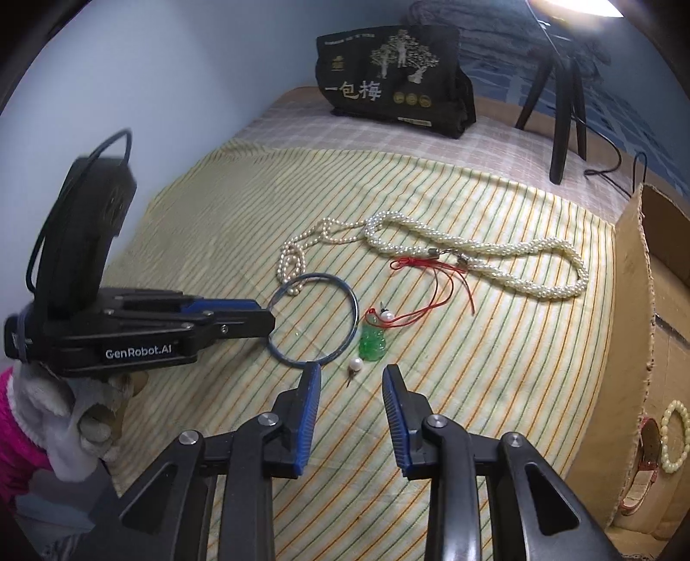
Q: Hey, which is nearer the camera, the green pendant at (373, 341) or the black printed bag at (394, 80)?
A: The green pendant is closer.
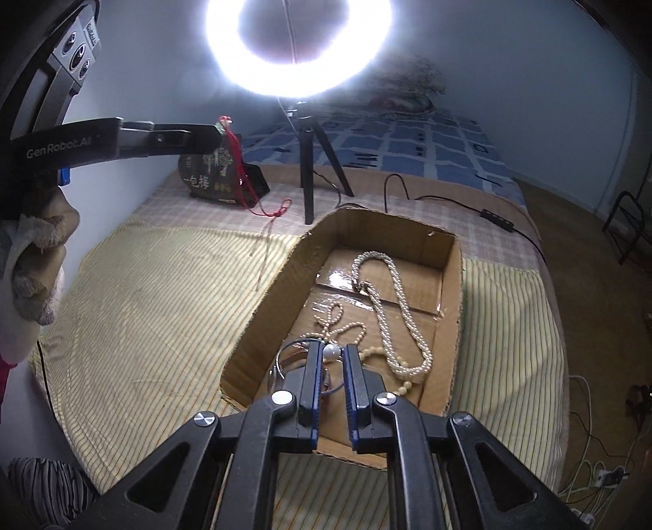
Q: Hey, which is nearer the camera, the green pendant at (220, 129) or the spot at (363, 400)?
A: The spot at (363, 400) is closer.
